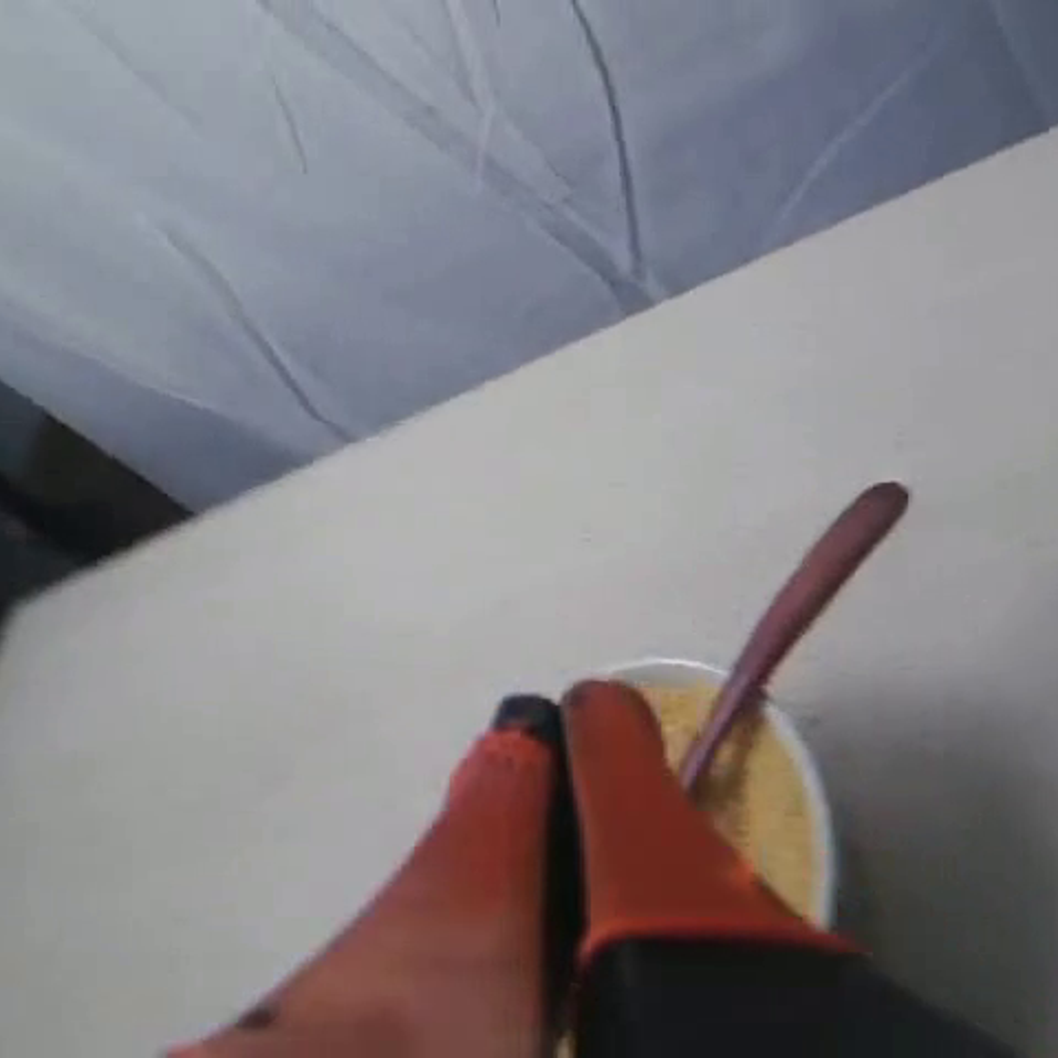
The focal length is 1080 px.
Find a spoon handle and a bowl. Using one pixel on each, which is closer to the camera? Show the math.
Spoon handle: pixel (871, 516), depth ≈ 28.4 cm
Bowl: pixel (675, 673), depth ≈ 31.4 cm
Compare the depths: 28.4 < 31.4
Closer to the camera: spoon handle
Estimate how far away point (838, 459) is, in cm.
39.2
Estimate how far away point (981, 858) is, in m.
0.285
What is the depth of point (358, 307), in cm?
73.4
